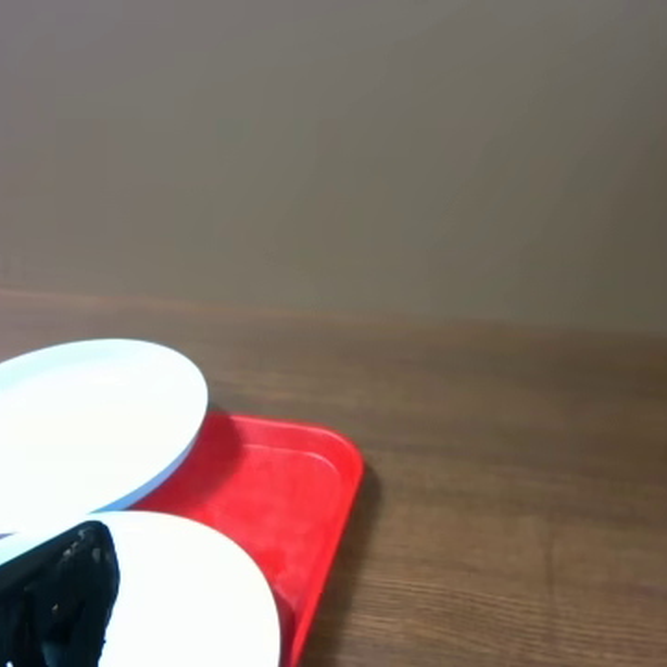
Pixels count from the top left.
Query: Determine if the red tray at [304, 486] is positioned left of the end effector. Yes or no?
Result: Yes
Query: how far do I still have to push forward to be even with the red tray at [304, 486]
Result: 0.235m
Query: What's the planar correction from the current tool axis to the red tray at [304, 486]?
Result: 0.066m to the left; 0.178m down
